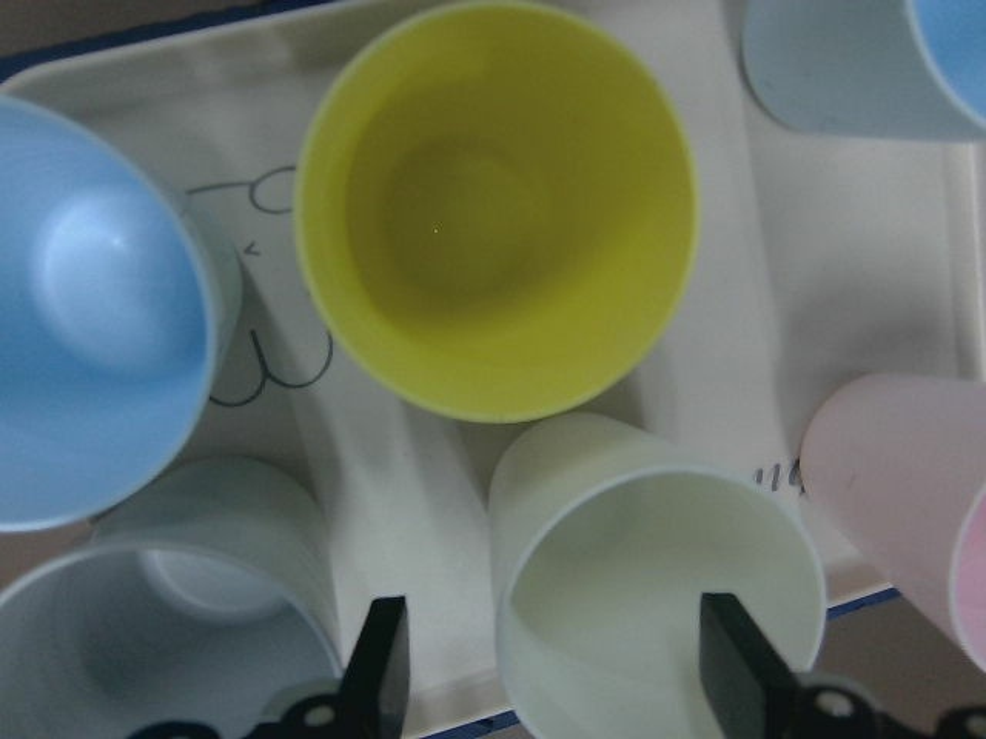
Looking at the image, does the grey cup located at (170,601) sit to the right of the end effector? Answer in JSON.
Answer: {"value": false}
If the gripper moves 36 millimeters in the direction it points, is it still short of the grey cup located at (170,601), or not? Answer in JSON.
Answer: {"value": true}
